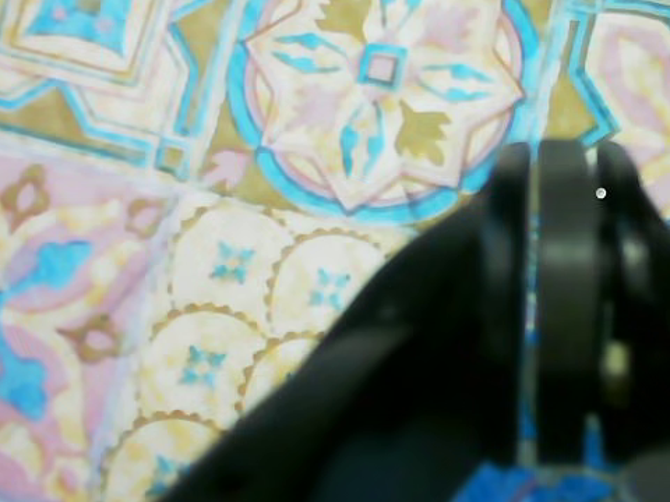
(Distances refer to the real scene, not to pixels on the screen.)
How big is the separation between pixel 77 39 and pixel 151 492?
0.13 metres

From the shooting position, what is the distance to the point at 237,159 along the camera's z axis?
0.23 metres

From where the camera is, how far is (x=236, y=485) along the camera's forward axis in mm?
67

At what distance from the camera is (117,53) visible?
244 mm

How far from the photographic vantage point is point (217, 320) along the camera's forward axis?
0.722 feet

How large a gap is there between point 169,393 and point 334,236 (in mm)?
59

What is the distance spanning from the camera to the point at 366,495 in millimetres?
75

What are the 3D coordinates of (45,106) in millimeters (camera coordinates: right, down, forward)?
(-78, -41, 248)

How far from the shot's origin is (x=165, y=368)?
0.22 metres

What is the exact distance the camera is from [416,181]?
0.21 meters

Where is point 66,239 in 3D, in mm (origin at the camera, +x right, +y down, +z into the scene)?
(-70, -3, 238)

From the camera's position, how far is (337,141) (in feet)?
0.72

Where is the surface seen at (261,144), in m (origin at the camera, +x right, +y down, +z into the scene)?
(-0.018, -0.030, 0.226)

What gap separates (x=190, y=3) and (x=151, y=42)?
0.052 ft

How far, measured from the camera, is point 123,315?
8.98 inches

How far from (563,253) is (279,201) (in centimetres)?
13.8

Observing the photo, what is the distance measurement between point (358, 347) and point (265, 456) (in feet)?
0.05
